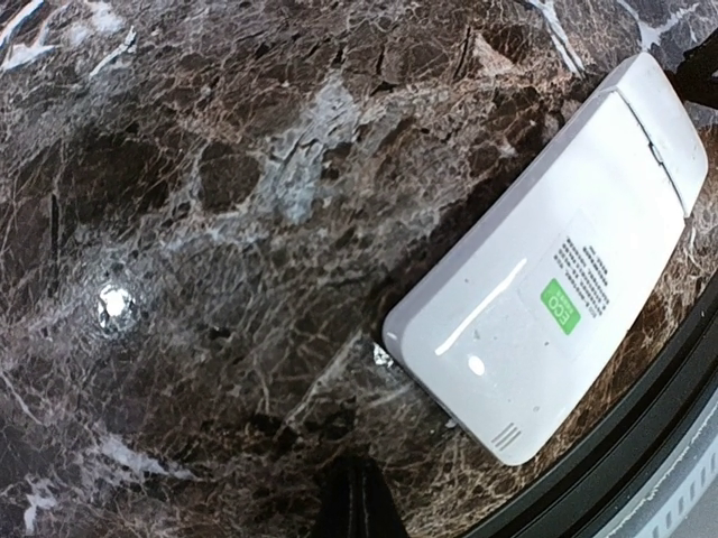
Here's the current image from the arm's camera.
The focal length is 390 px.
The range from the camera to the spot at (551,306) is 0.084 m.
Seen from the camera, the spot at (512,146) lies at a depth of 0.101 m.
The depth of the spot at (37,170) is 0.078 m.
